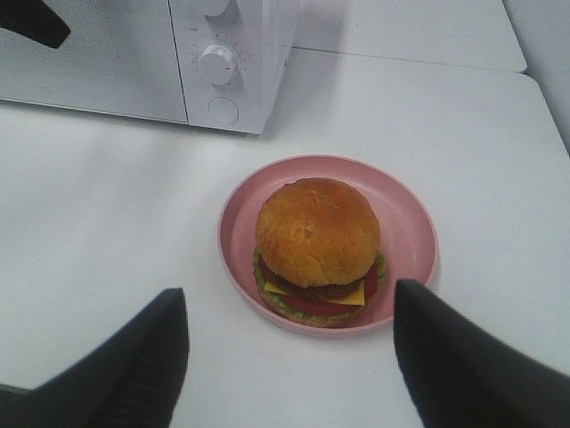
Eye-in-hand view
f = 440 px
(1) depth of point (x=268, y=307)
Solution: 384 mm
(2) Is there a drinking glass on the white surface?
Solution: No, there is no drinking glass on the white surface.
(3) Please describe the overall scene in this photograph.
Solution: A burger with a rounded brown bun, a yellow slice and green and red layers rests on a pink plate upon a white surface. Behind it, towards the upper left, stands a grey object with round knobs on its front. Two dark, blurred shapes, which appear to be the gripper's fingers, are visible along the lower edge.
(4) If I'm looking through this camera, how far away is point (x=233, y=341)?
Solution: 373 mm
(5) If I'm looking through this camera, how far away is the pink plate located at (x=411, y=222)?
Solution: 449 mm
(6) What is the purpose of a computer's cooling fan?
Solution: A cooling fan moves air through the computer to carry heat away from its components.
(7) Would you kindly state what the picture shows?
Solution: The picture shows a burger on a pink plate on a white surface, with a grey object bearing round knobs behind it.
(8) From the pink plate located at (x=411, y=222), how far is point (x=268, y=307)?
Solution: 170 mm
